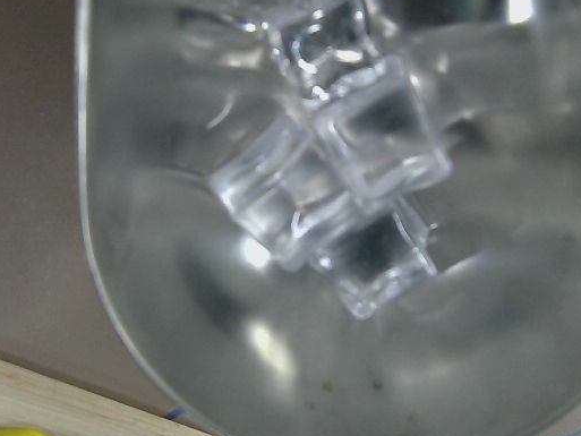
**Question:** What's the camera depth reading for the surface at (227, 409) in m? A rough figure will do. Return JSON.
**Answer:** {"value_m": 0.17}

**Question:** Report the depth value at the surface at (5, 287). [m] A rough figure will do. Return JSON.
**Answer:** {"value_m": 0.36}

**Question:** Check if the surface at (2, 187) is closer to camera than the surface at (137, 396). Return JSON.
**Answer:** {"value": true}

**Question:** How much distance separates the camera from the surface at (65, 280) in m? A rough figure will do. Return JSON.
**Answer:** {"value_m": 0.36}

